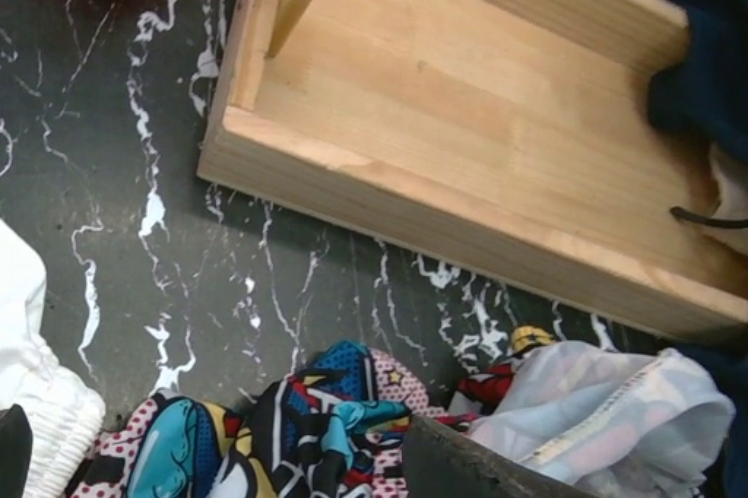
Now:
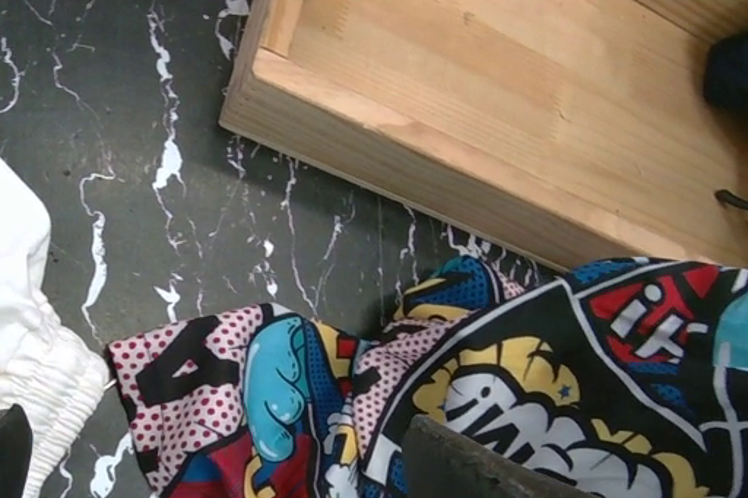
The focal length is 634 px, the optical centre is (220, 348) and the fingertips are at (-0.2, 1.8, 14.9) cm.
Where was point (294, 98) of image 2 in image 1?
[262, 147]
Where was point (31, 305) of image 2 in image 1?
[31, 347]
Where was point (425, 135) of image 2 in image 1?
[386, 172]
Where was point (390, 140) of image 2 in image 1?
[353, 179]
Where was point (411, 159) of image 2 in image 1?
[374, 195]
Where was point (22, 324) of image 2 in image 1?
[23, 365]
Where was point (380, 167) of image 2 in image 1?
[348, 204]
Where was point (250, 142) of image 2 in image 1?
[227, 189]
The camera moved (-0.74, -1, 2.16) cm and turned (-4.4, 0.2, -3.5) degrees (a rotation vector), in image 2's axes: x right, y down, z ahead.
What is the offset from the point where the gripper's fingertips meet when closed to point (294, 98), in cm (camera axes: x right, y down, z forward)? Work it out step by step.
In image 1: (262, 147)
Lens distortion: small
Without the rotation = (262, 147) rotated by (4.4, -0.2, 3.5) degrees = (275, 95)
Shift in x = 275 - 294 = -19 px
Pixels from centre = 275 - 220 = 55 px
Depth = (focal length · move right - pixels from centre · move ahead) / shift = (634 · (-0.74) - 55 · 2.16) / (-19) = (-469.16 - 118.8) / (-19) = -587.96 / (-19) = 30.9 cm
Right of the camera = (x - centre x) · depth / focal length = (294 - 220) · 30.9 / 634 = 3.6 cm
Down from the camera = (y - centre y) · depth / focal length = (98 - 348) · 30.9 / 634 = -12.2 cm
Offset = (right, down, depth) - fingertips = (3.6, -12.2, 30.9) - (-0.2, 1.8, 14.9) = (3.8, -14.0, 16.0) cm
If I closed now, would that point be between the fingertips? no
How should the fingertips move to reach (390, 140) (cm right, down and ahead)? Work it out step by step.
In image 1: (353, 179)
Lens distortion: small, but the shift is too small to rely on once the turn is undone
Depth by eye ≈ 31.5 cm
Right of the camera = (x - centre x) · depth / focal length = (390 - 220) · 31.5 / 634 = 8.4 cm
Down from the camera = (y - centre y) · depth / focal length = (140 - 348) · 31.5 / 634 = -10.3 cm
Offset = (right, down, depth) - fingertips = (8.4, -10.3, 31.5) - (-0.2, 1.8, 14.9) = (8.6, -12.1, 16.6) cm
If I closed now, would that point be between the fingertips? no
